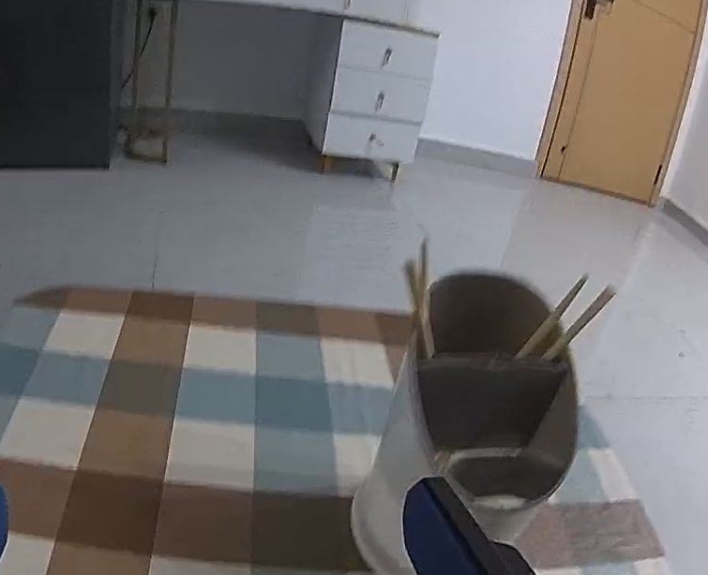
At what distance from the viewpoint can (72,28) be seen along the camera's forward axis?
1.394 meters

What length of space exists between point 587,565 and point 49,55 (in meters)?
1.710

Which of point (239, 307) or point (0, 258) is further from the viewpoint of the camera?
point (0, 258)

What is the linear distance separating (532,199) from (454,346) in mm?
2175

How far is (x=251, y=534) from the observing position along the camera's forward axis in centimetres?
34.3

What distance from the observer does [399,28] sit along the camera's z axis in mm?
1734

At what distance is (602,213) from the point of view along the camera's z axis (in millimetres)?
2524

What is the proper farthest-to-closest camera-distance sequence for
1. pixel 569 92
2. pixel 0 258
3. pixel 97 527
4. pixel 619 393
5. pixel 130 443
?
pixel 569 92, pixel 619 393, pixel 0 258, pixel 130 443, pixel 97 527

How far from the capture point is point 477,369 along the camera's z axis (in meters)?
0.312

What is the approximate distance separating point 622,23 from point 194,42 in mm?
1984

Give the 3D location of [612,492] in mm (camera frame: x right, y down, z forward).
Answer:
(241, 171, 459)

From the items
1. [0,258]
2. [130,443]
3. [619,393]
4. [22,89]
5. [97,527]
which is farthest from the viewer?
[22,89]

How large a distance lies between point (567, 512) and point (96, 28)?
63.82 inches

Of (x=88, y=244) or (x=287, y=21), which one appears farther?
(x=287, y=21)

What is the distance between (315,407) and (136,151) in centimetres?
163.6

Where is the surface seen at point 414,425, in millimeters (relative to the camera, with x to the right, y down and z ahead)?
(32, 68, 285)

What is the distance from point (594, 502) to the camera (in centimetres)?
44.3

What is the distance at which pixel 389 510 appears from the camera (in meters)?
0.315

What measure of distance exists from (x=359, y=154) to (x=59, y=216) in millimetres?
1011

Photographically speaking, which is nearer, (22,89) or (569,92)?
(22,89)

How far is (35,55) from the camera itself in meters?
1.398

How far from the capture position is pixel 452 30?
223.4 centimetres

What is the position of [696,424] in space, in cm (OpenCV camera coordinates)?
(87.5, 30.2, 122.9)
